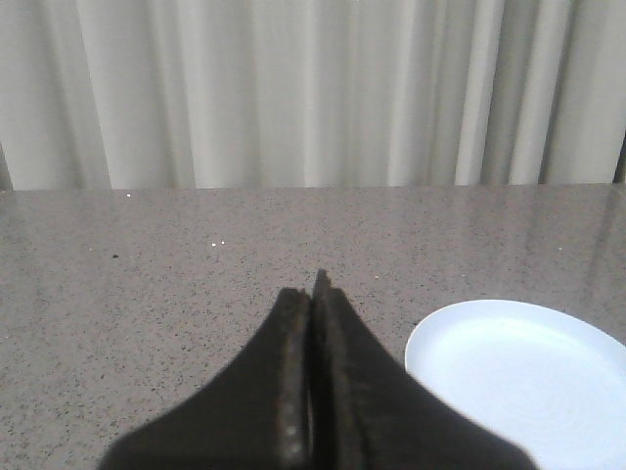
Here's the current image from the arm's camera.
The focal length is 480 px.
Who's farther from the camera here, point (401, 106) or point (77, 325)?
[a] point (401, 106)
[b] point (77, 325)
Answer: a
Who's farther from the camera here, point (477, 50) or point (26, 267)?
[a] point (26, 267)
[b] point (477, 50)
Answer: b
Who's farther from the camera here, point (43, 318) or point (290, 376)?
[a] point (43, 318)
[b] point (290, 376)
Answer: a
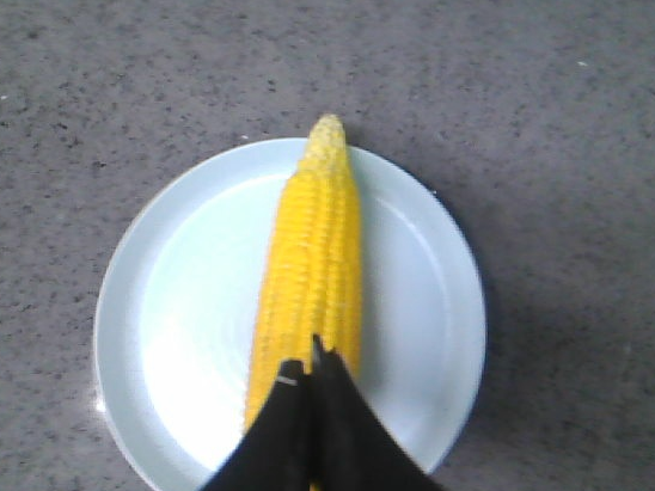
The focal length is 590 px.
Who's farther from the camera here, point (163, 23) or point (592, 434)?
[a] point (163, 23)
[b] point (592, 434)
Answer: a
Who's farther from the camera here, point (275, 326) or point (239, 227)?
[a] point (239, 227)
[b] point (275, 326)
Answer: a
